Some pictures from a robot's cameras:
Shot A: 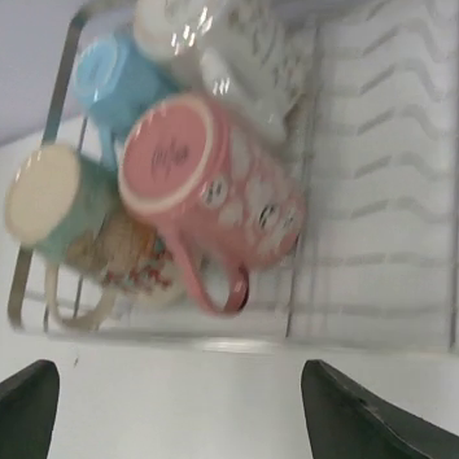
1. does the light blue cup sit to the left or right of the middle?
Left
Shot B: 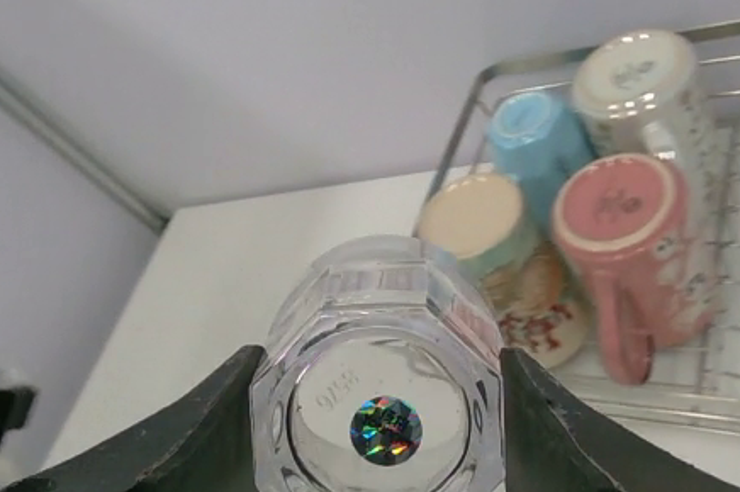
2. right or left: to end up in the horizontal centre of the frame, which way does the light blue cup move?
Left
